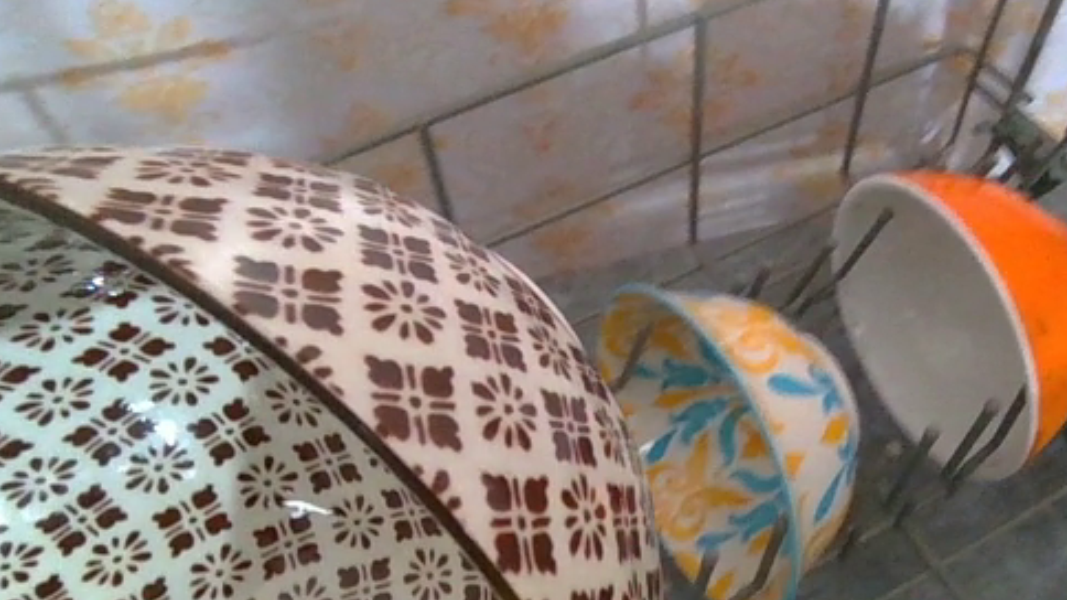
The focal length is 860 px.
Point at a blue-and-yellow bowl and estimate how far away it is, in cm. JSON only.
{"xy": [741, 446], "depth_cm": 33.9}
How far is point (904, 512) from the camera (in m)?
0.373
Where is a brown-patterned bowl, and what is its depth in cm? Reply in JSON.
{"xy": [245, 501], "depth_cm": 14.3}
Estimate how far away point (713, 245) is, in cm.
46.7
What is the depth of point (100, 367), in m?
0.128
